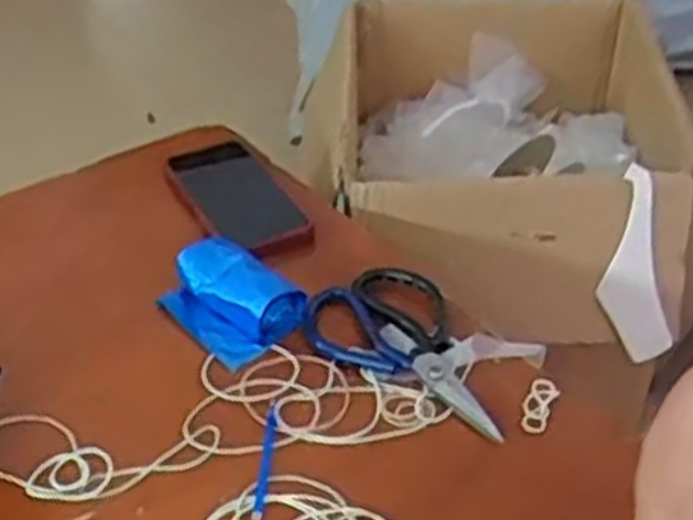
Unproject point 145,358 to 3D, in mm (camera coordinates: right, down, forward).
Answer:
(-145, 71, 757)

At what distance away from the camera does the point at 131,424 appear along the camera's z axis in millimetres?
707

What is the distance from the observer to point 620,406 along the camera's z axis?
1004 millimetres

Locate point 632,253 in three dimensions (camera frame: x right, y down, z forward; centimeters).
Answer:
(25.5, -0.6, 92.0)

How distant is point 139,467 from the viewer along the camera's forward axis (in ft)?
2.223

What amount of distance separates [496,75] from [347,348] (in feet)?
1.974

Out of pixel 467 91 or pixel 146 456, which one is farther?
pixel 467 91

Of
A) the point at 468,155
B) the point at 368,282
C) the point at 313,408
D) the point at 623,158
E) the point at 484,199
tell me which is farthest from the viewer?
the point at 468,155

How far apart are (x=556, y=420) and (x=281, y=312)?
0.211m

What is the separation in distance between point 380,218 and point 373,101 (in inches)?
19.04

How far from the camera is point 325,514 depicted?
634 mm

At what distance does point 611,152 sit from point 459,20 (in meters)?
0.231

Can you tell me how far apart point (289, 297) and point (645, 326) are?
37.5 centimetres

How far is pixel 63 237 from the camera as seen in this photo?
86.3 cm

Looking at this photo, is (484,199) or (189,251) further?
(484,199)

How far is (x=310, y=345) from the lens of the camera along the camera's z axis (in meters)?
0.758

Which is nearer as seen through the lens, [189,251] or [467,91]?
[189,251]

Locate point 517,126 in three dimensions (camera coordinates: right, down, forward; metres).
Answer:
(0.209, -0.162, 1.272)

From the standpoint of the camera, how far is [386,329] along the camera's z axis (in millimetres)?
765

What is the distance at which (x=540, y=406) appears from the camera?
69.7cm

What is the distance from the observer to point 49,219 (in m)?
0.888

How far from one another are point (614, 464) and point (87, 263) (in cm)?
43.4

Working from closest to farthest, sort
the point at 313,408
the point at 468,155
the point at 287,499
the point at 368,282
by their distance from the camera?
the point at 287,499 < the point at 313,408 < the point at 368,282 < the point at 468,155
